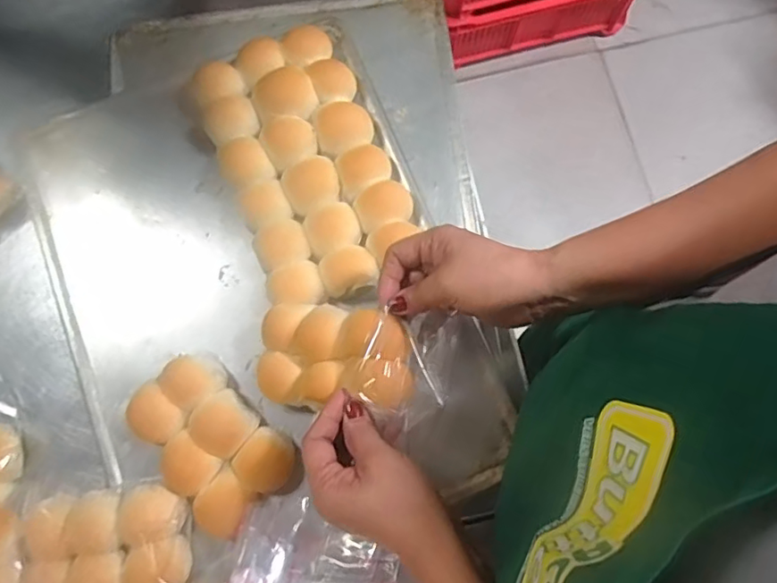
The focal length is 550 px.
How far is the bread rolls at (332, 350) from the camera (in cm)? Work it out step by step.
Endpoints: (258, 359), (407, 358)
True size: about 11.6 cm
Apparent size = sqrt((407 - 258)^2 + (359 - 358)^2) = 149 px
Distance = focal length * true size / apparent size = 550 * 11.6 / 149 = 42.8 cm
